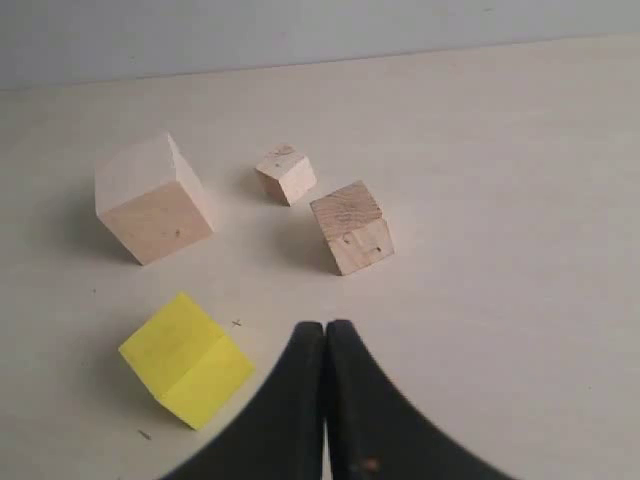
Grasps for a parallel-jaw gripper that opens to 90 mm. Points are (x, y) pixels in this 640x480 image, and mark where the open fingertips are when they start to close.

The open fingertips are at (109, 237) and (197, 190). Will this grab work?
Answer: Yes

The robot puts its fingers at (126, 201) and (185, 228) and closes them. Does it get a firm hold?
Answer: No

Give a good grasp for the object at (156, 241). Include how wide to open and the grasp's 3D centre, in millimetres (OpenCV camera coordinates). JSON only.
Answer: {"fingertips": [[109, 233], [198, 192]], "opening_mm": 90, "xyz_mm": [-153, -8, 461]}

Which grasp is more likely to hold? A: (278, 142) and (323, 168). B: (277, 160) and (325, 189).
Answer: B

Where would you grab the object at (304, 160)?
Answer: [[251, 192], [327, 170]]

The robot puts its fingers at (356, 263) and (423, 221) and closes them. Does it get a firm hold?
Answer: No

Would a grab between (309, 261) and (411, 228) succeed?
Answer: Yes

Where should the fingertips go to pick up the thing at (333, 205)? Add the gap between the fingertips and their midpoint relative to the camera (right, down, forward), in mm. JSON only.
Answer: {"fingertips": [[315, 249], [391, 215]], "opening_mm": 71, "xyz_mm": [30, 10, 419]}

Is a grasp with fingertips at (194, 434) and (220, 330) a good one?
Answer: No

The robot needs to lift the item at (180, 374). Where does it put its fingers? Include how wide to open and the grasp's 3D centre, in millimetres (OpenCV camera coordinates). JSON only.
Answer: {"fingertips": [[147, 405], [233, 321]], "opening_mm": 82, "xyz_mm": [-93, 104, 366]}

